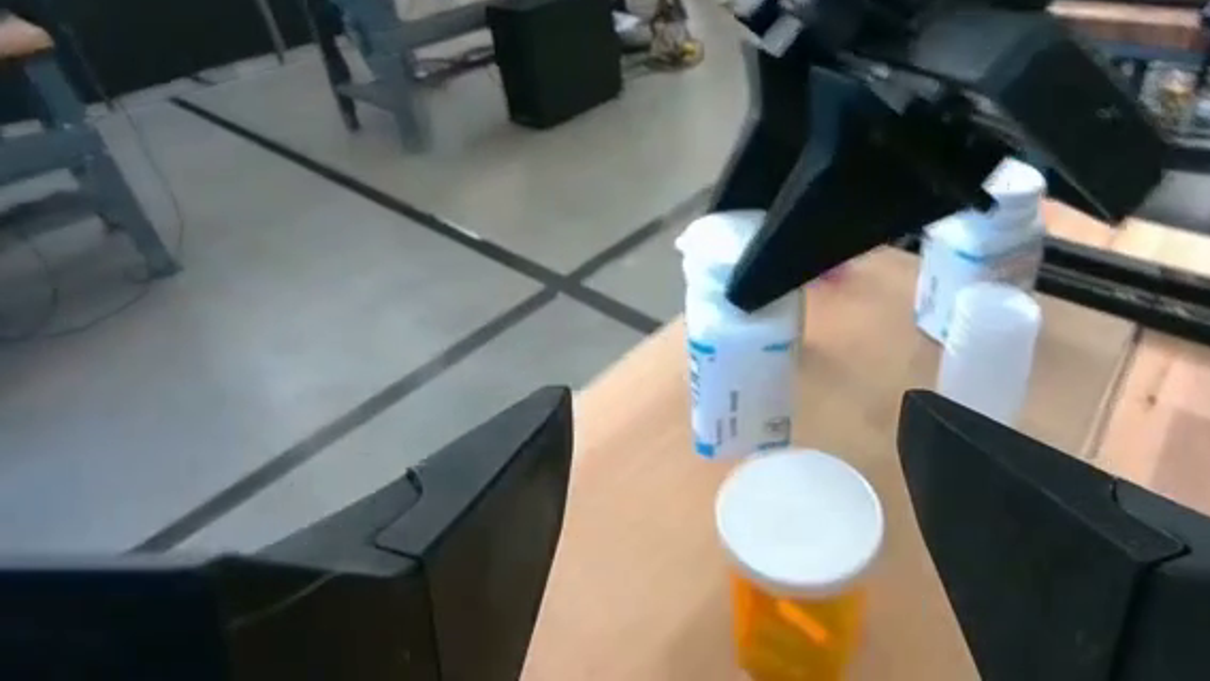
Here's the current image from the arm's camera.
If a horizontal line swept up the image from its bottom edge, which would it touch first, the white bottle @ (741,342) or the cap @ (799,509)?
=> the cap
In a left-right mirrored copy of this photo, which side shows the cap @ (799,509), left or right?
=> left
